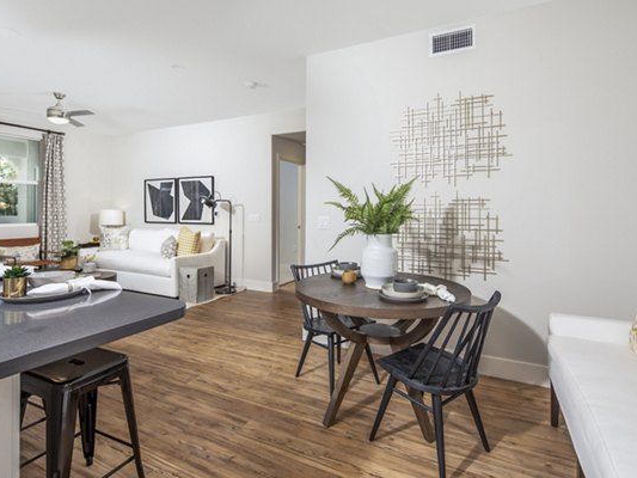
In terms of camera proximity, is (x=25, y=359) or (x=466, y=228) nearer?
(x=25, y=359)

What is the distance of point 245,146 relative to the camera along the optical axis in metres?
5.58

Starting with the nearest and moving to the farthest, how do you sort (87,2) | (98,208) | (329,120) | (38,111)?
(87,2) < (329,120) < (38,111) < (98,208)

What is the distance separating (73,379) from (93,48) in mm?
3133

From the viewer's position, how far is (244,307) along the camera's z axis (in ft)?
14.9

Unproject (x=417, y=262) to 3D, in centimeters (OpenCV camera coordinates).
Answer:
(78, 18, 292)

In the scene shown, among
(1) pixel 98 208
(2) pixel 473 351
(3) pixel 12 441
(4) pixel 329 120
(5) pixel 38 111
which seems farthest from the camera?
(1) pixel 98 208

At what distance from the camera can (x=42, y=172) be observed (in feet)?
19.5

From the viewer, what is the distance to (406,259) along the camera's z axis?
2963 millimetres

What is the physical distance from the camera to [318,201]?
3.31m

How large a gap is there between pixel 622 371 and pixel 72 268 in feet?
16.5

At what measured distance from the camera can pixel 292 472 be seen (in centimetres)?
167

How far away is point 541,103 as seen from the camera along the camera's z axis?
8.27 feet

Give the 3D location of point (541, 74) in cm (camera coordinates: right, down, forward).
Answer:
(150, -110, 251)

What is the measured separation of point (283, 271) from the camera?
615 cm

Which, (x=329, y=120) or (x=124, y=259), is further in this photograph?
(x=124, y=259)

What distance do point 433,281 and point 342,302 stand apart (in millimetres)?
897

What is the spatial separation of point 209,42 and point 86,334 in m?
2.85

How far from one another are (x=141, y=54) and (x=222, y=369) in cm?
287

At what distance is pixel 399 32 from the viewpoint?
2.89 metres

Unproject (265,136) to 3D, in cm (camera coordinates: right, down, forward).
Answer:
(-78, -151, 542)

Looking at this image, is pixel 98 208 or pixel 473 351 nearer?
pixel 473 351

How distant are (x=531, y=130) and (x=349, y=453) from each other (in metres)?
2.33
